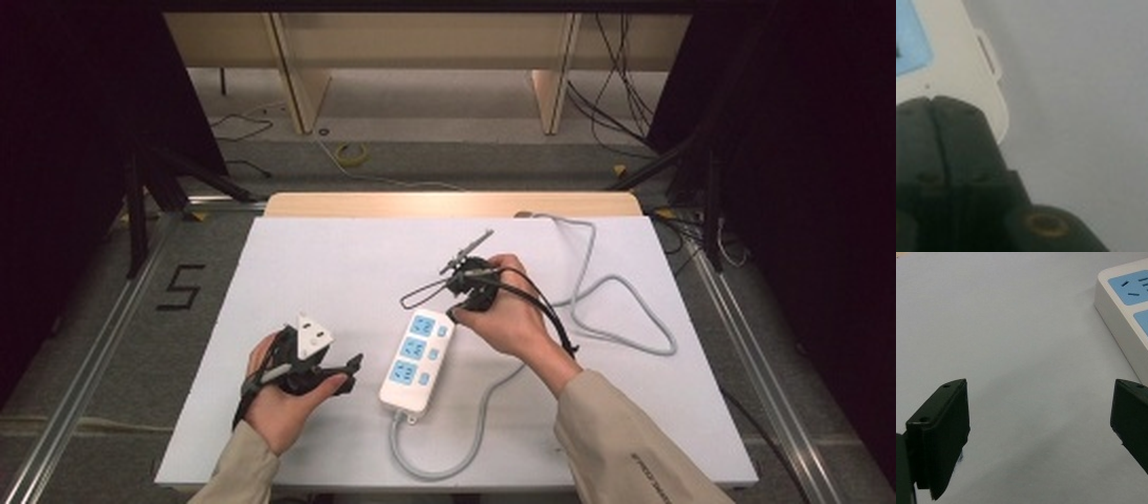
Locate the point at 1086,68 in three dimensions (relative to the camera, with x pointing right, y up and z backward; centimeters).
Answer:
(2.2, 2.1, -19.8)

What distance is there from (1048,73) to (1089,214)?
51 mm

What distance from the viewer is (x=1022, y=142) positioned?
0.616 ft

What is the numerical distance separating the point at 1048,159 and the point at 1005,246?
0.375 feet

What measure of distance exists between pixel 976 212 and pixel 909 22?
0.092m

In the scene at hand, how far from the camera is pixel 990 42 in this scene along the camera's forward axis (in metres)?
0.192

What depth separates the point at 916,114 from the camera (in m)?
0.109

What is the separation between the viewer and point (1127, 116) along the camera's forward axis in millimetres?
197

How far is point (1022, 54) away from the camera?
194 millimetres

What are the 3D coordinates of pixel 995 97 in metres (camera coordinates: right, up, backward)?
(-0.008, 0.009, -0.158)

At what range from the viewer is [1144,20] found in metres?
0.205

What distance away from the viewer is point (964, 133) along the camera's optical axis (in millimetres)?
96

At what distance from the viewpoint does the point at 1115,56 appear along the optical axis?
20.0 centimetres

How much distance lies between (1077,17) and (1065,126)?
0.133ft

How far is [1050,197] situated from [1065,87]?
3.9 cm

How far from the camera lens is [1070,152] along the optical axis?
0.191 meters

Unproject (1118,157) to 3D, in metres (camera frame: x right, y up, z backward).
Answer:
(0.031, -0.010, -0.194)
